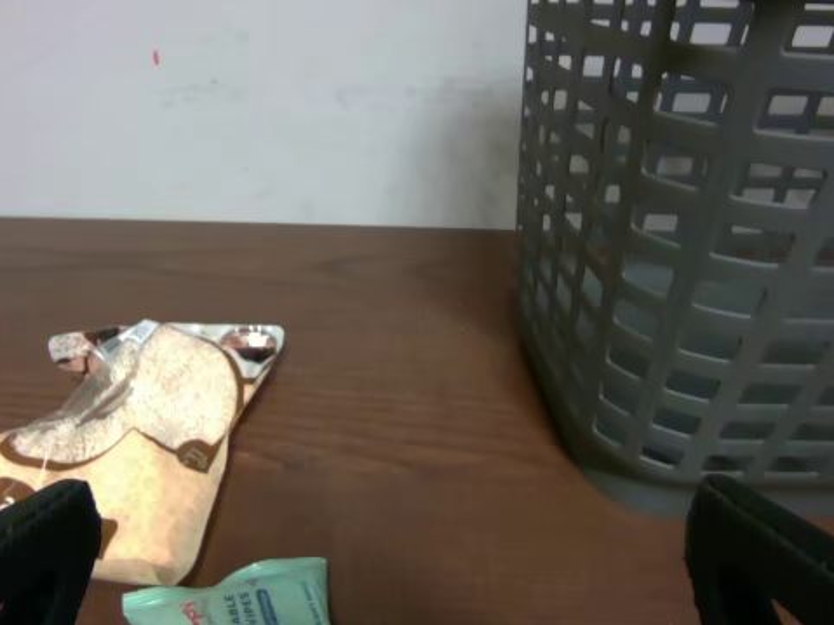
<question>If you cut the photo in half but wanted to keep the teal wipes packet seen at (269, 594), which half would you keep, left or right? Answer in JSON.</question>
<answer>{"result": "left"}</answer>
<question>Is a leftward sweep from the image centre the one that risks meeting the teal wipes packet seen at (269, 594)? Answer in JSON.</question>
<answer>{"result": "yes"}</answer>
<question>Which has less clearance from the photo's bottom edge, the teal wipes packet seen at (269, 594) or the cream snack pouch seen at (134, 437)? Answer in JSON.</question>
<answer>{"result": "the teal wipes packet"}</answer>
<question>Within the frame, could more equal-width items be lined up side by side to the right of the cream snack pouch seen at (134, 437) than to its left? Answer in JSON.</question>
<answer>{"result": "yes"}</answer>
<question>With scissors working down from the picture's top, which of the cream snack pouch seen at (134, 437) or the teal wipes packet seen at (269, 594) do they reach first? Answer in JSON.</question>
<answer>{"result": "the cream snack pouch"}</answer>
